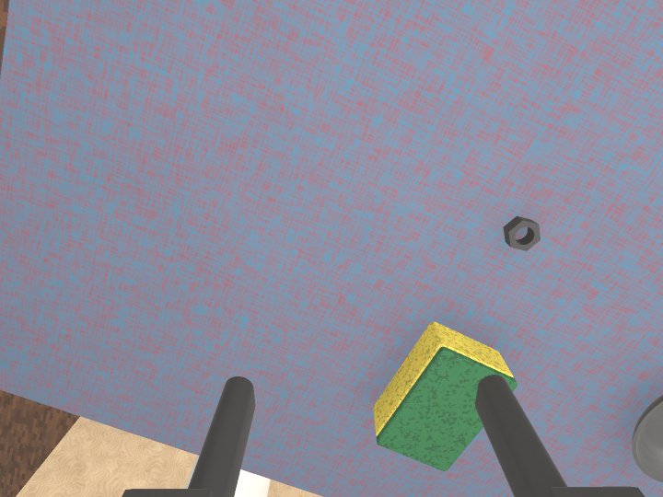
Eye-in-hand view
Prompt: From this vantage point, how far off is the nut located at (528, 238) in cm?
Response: 27.3

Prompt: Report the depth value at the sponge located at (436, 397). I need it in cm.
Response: 28.1

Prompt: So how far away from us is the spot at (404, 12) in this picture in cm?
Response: 23.2

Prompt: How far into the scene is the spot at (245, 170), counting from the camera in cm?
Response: 26.7

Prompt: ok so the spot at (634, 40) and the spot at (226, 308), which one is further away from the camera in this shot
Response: spot at (226, 308)

